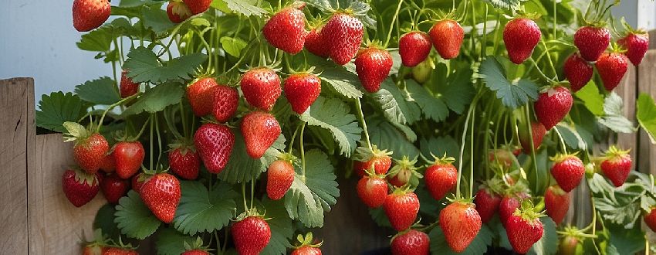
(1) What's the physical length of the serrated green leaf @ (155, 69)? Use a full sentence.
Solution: Physically, the serrated green leaf @ (155, 69) is about 62 mm in length.
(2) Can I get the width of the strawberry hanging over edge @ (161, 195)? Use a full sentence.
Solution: A gripper closing on the strawberry hanging over edge @ (161, 195) needs an opening of about 28 mm.
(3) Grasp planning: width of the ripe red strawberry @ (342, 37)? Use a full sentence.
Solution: The real width of the ripe red strawberry @ (342, 37) is roughly 30 mm.
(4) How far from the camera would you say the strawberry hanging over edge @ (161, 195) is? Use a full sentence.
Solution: Seen from the camera, the strawberry hanging over edge @ (161, 195) lies at a depth of 818 mm.
